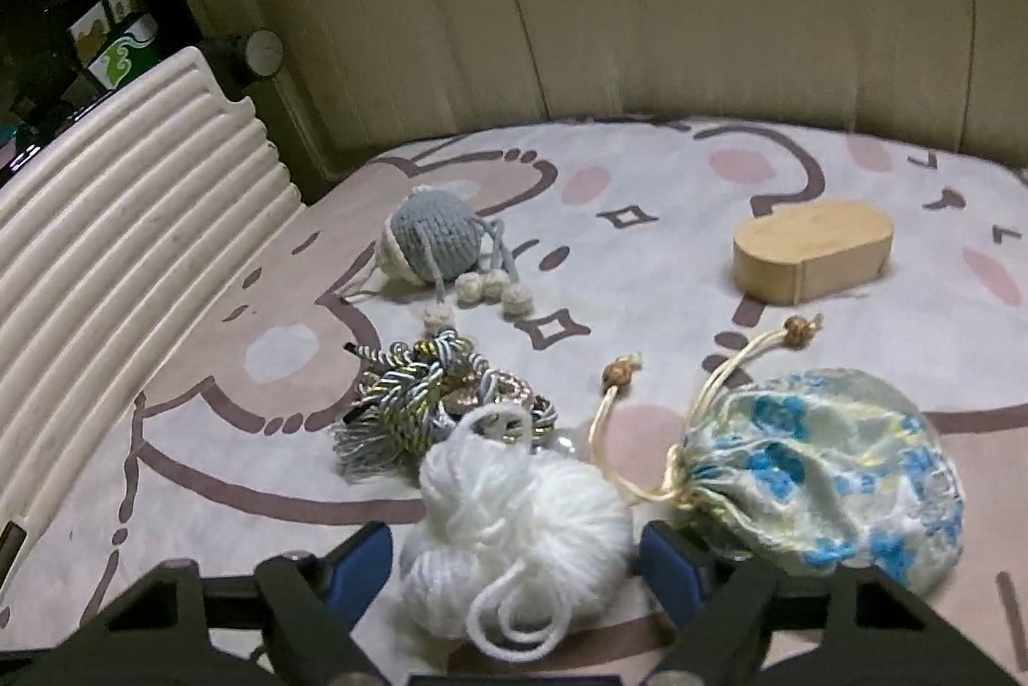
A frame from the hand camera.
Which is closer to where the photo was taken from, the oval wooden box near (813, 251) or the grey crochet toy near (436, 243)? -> The oval wooden box
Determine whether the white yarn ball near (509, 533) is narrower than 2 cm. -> No
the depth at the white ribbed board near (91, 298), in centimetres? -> 29.9 cm
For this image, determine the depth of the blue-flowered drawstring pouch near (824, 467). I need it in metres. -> 0.132 m
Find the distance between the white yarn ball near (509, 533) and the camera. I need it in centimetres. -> 11.7 cm
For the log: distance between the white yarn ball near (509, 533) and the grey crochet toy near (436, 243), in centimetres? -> 18.6 cm
